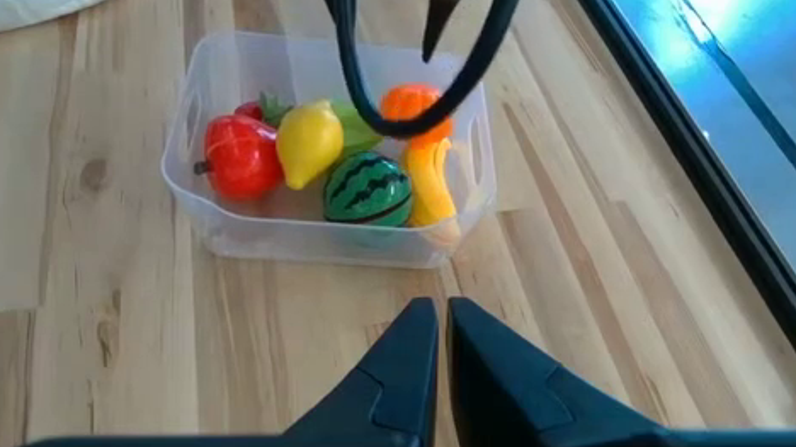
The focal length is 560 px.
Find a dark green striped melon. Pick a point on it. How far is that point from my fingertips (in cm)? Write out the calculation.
Where the fingertips would meet: at (449, 320), depth ~ 10.9 cm
Dark green striped melon: at (368, 189), depth ~ 35.9 cm
Ahead = object depth - fingertip depth = 35.9 - 10.9 = 25.0 cm
Right of the fingertips ~ -2.8 cm
Down from the fingertips ~ -4.2 cm
Distance = sqrt(ahead**2 + right**2 + down**2) = sqrt(25.0**2 + (-2.8)**2 + (-4.2)**2) = 25.5 cm
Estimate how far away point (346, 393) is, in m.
0.066
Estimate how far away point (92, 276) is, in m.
0.355
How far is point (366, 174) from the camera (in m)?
0.362
